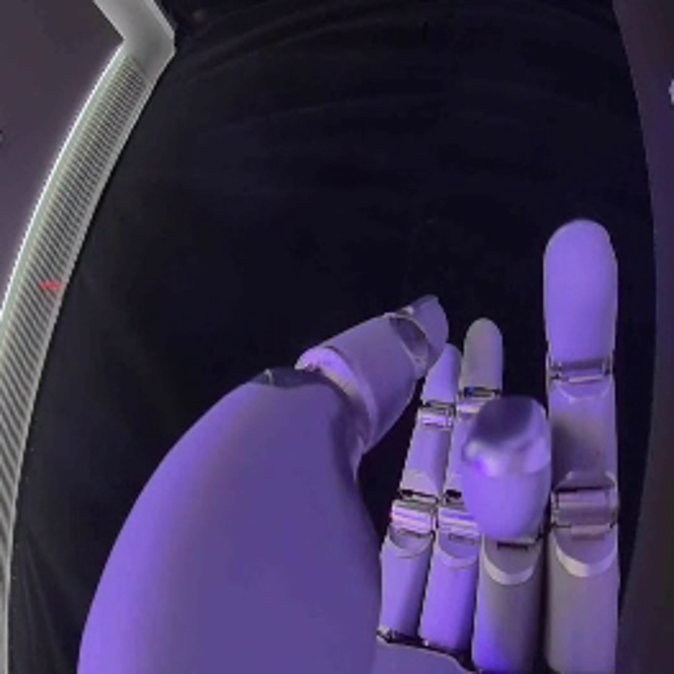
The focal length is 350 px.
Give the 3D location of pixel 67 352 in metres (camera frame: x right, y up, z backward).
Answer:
(-0.849, 0.008, -0.931)

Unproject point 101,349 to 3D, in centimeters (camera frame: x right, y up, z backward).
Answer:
(-65.1, 0.3, -85.4)

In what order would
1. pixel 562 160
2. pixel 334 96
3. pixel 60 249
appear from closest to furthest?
pixel 562 160
pixel 334 96
pixel 60 249

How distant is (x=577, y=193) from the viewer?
53.2cm

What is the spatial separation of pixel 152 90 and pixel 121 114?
0.477 ft

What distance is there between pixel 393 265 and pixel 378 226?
7.0cm

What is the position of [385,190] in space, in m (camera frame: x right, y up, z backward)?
(0.087, 0.218, -0.636)

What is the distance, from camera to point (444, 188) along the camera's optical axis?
0.59m

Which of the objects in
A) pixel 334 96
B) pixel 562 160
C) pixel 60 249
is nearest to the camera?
pixel 562 160

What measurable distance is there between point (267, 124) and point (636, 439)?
34.75 inches

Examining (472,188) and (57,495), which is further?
(57,495)

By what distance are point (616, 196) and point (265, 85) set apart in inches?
33.45

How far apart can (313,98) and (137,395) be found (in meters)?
0.69

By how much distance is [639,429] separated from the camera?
272 mm

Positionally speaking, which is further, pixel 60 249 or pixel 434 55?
pixel 60 249

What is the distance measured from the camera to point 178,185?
2.950 feet

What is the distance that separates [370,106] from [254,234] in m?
0.33

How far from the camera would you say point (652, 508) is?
0.23m

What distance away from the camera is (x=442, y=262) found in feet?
1.88

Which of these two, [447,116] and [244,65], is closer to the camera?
[447,116]

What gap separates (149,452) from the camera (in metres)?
0.69

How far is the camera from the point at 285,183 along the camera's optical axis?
0.74 meters

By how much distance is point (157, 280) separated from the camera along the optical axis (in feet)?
2.69
